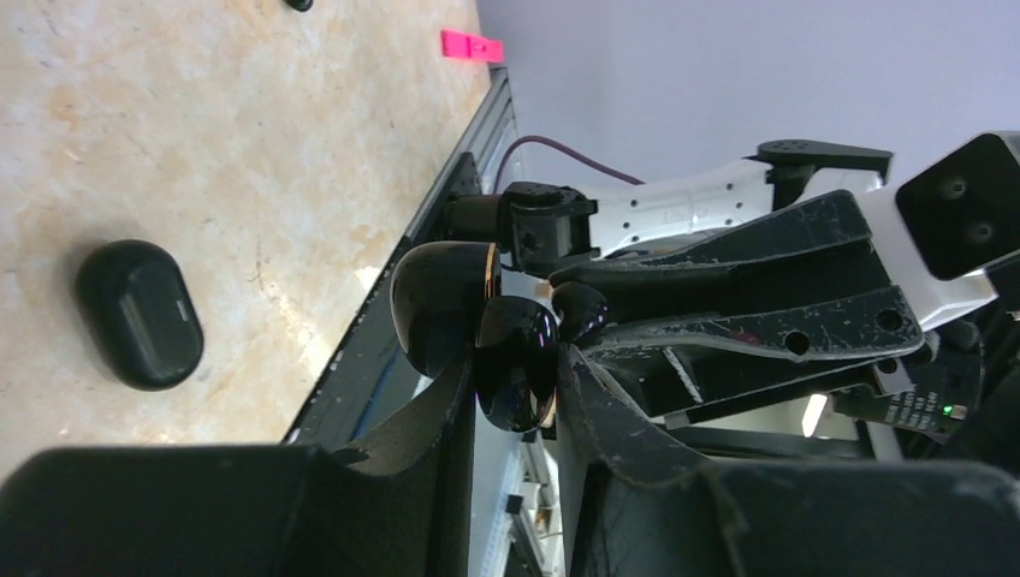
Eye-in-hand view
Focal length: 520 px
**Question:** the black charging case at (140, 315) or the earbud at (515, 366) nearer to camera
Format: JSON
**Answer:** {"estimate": "earbud"}

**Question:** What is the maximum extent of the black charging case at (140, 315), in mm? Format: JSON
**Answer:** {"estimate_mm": 63}

